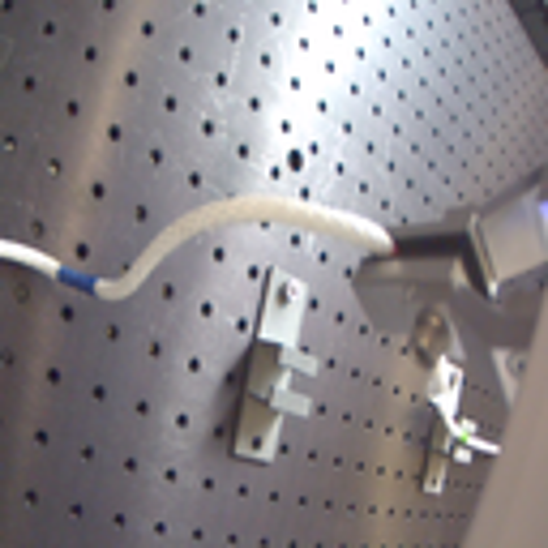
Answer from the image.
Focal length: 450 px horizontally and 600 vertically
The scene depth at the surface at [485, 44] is 42.8 cm.
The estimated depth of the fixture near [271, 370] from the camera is 26.5 cm.
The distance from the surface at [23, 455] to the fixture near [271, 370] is 14.4 cm.
